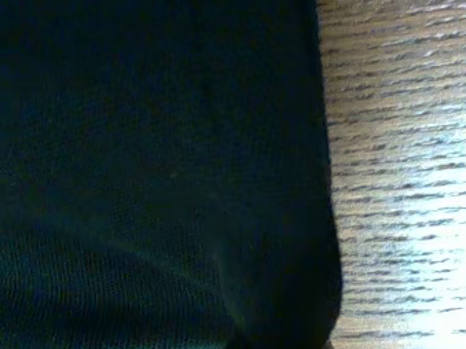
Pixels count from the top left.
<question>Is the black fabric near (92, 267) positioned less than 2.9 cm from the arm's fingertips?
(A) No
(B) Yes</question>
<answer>(A) No</answer>
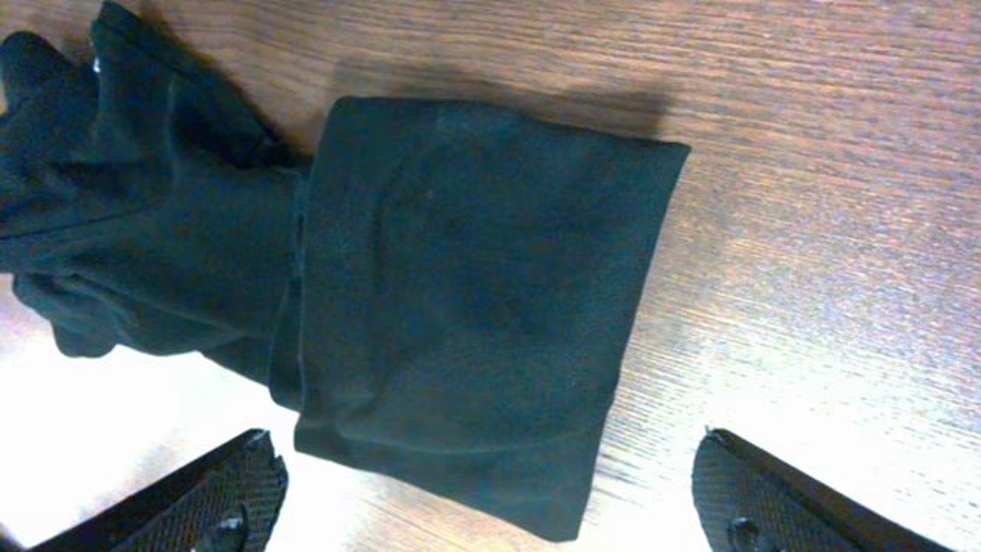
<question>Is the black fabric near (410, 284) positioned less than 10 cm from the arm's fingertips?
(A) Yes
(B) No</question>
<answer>(B) No</answer>
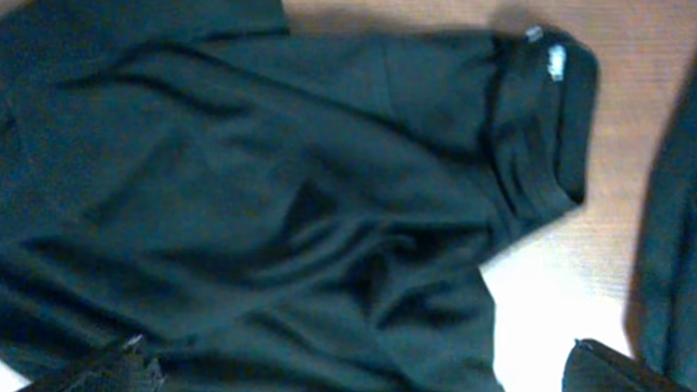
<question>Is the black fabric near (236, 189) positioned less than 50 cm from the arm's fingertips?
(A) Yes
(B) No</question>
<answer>(A) Yes</answer>
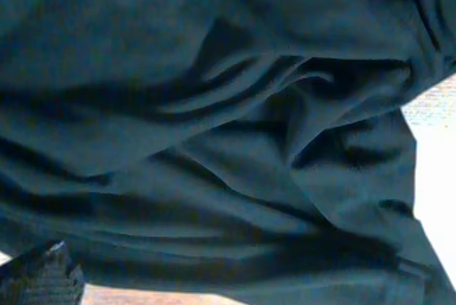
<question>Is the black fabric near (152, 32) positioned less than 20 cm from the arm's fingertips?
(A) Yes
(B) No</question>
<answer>(B) No</answer>
